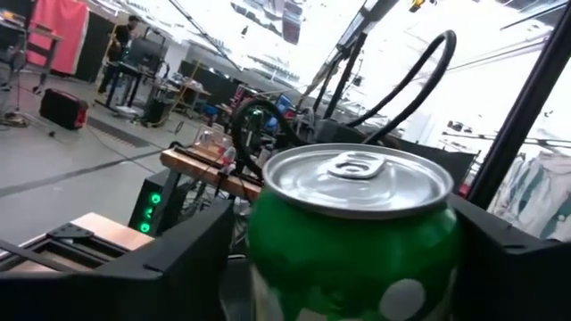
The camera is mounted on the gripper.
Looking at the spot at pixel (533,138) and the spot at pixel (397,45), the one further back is the spot at pixel (397,45).
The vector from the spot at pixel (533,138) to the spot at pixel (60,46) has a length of 7.12 meters.
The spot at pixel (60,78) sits 4.88 meters from the camera.
